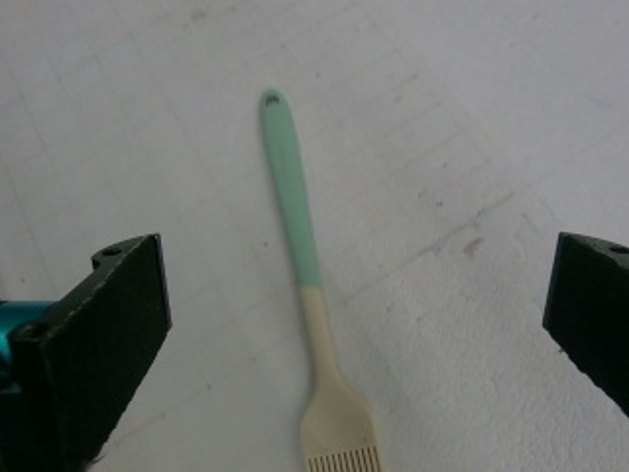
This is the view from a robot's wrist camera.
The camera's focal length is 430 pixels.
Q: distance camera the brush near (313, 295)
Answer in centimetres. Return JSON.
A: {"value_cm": 19.4}
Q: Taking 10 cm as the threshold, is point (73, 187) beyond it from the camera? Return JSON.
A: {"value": true}
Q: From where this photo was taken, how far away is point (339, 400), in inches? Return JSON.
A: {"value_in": 7.0}
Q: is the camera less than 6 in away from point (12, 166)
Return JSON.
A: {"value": false}
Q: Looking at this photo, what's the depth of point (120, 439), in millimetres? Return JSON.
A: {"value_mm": 187}
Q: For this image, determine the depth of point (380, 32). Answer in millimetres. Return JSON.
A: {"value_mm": 231}
